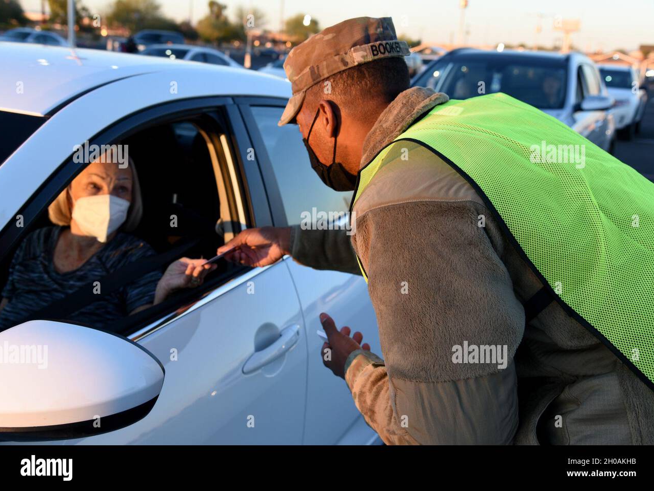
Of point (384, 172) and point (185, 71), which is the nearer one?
point (384, 172)

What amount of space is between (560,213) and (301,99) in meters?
0.74

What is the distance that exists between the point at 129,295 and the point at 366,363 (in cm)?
99

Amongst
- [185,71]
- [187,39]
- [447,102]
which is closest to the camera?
[447,102]

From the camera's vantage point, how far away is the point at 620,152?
14.5 meters

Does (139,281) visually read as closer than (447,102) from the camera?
No

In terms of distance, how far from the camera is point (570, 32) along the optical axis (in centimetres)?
4790

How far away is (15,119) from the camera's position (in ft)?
5.39

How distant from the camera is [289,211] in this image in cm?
247

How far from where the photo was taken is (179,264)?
6.90ft

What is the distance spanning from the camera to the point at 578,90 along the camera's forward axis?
7893 millimetres

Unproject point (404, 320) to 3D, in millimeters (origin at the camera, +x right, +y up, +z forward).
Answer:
(134, -130, 1158)

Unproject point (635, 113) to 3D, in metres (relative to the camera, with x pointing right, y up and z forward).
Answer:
(7.73, 3.31, 16.70)

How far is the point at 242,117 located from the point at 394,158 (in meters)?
1.12

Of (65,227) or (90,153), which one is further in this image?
(65,227)

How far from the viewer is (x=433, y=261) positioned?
3.75 ft

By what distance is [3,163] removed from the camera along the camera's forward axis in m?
1.50

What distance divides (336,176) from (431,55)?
41.0m

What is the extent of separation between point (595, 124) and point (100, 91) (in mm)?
7946

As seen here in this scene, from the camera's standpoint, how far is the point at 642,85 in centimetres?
2164

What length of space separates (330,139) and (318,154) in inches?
3.5

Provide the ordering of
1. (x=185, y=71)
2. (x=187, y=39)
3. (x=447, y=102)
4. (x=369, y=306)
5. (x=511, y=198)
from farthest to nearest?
1. (x=187, y=39)
2. (x=369, y=306)
3. (x=185, y=71)
4. (x=447, y=102)
5. (x=511, y=198)

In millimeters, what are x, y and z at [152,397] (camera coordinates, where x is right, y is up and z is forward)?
(-339, -294, 1296)
